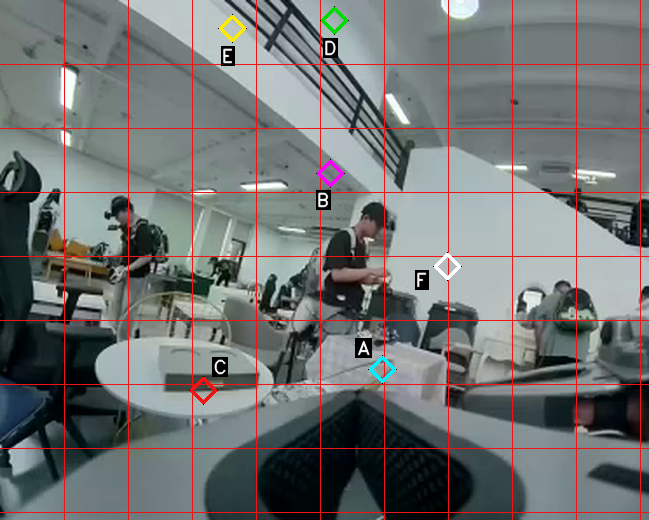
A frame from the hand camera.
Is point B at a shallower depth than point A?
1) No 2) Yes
1)
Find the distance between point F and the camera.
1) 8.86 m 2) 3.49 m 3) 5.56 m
2)
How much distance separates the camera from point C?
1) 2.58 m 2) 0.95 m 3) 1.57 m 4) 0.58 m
4)
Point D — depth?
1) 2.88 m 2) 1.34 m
1)
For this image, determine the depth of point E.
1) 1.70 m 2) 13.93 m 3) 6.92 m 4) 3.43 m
1)
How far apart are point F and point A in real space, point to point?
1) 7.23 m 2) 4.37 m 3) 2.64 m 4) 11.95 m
3)
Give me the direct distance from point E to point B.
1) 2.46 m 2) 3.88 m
1)
